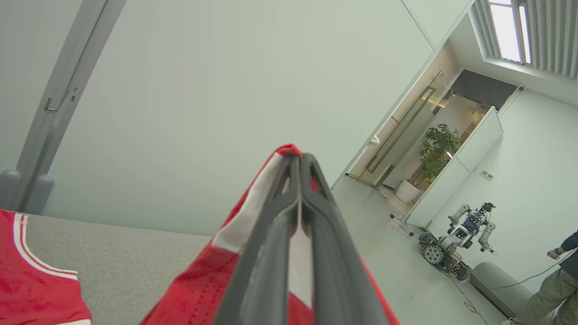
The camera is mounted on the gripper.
Prompt: Which one is closer to the lens, point 283,45 or point 78,228, in this image?
Response: point 78,228

Prompt: Estimate the true distance between point 283,45 and point 371,255. No need to be exact. Don't use digits.
Response: one hundred eighty-four centimetres

Prompt: Depth check: which is nearer the camera, point 442,2 or point 360,183?
Response: point 442,2

